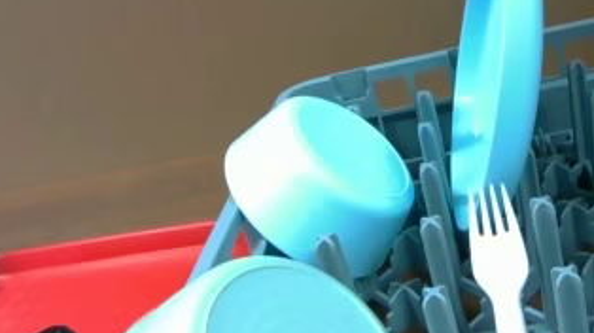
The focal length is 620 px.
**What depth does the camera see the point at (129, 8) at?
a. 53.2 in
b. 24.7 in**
b.

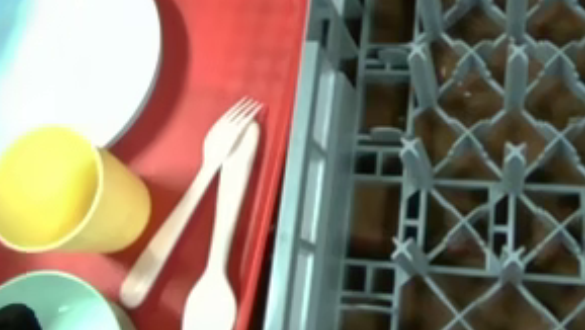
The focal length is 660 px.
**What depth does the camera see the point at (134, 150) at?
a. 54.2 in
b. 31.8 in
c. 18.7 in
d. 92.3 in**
c.

